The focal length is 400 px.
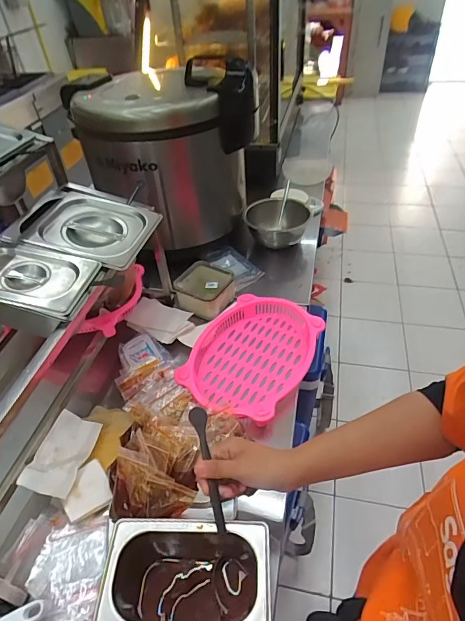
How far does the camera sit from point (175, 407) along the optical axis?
63.1 cm

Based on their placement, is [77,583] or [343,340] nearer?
[77,583]

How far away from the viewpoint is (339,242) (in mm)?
2344

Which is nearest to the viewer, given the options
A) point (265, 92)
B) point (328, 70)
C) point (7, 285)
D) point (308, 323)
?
point (7, 285)

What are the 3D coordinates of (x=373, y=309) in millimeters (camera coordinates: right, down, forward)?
(720, -4, 2030)

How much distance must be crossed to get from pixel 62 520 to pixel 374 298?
1868mm

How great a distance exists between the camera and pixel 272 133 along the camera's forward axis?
1.174 m

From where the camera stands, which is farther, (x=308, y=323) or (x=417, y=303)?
(x=417, y=303)

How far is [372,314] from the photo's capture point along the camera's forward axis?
6.588 feet

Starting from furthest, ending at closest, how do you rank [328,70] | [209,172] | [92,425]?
1. [328,70]
2. [209,172]
3. [92,425]

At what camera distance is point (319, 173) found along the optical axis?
1421 millimetres

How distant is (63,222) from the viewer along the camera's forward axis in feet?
2.172

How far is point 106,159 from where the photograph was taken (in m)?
0.852

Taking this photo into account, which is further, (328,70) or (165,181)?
(328,70)

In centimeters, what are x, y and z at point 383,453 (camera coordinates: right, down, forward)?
(17.4, 16.4, 46.0)

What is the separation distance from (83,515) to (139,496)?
9.2 centimetres

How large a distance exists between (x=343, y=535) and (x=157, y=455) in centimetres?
94.6

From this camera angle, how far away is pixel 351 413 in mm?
1620

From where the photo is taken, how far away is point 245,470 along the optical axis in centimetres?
45.7

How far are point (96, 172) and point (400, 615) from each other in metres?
0.924

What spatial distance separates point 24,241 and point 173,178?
1.354ft

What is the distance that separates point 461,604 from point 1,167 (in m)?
0.730

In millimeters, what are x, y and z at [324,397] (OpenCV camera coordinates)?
(325, 305, 1409)
